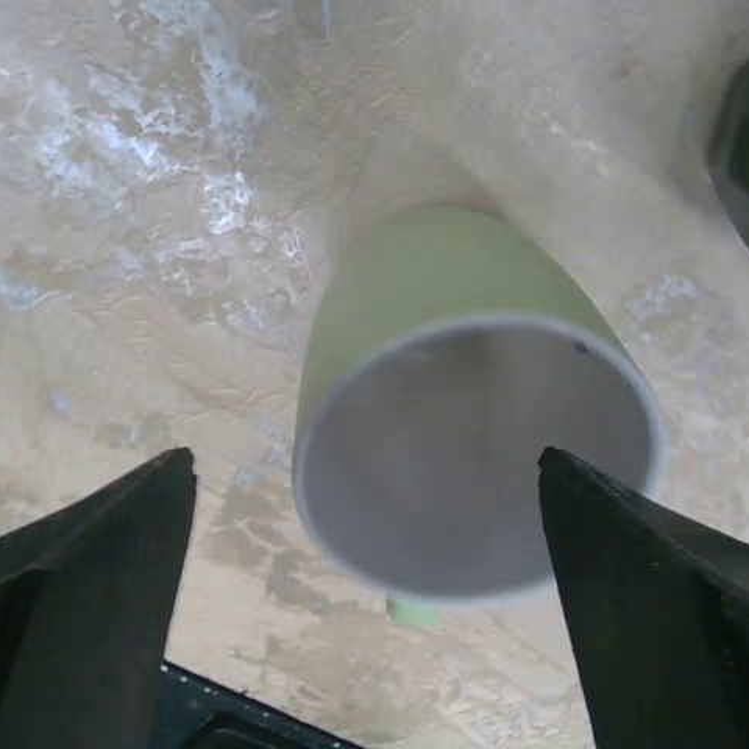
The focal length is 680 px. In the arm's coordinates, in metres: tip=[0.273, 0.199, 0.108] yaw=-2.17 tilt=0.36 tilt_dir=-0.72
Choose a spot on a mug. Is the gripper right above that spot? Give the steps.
Mug: pixel (401, 518)
Where the gripper would land: (360, 460)
Error right in the picture ~ 0.010 m
Error up in the picture ~ -0.020 m
Picture right, in the arm's axes = (cos(yaw), sin(yaw)) = (cos(-2.17), sin(-2.17)) = (-0.564, -0.826)
Picture up, in the arm's axes = (-sin(yaw), cos(yaw)) = (0.826, -0.564)
Move = error right * picture right + error up * picture up = 0.010 * (-0.564, -0.826) + (-0.020) * (0.826, -0.564) = (-0.022, 0.003) m
Goal = tip + move = (0.273, 0.199) + (-0.022, 0.003) = (0.251, 0.202) m
Distance to move = sqrt((-0.022)**2 + 0.003**2) = 0.022 m
Lined up (within 0.02 m)? 0.022 >= 0.02, so no
